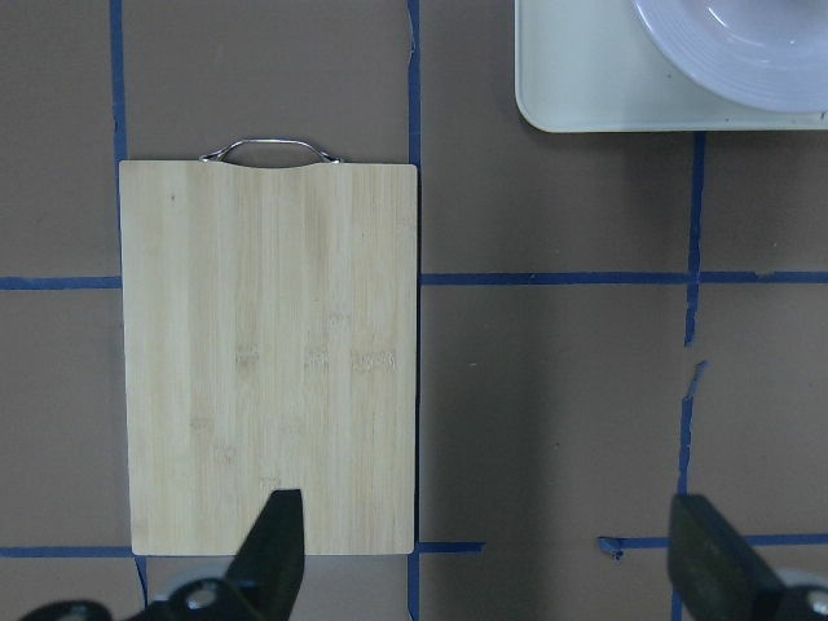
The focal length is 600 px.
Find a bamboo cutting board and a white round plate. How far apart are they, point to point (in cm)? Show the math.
Bamboo cutting board: pixel (272, 278), depth ≈ 50.5 cm
White round plate: pixel (757, 52), depth ≈ 50.0 cm
Difference in the image plane ≈ 45.0 cm
Depth difference = 50.5 - 50.0 = 0.5 cm
Total distance = sqrt(difference in the image plane^2 + depth difference^2) = sqrt(45.0^2 + 0.5^2) = 45.0 cm
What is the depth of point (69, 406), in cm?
52.1
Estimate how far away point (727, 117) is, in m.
0.505
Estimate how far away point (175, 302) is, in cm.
50.5
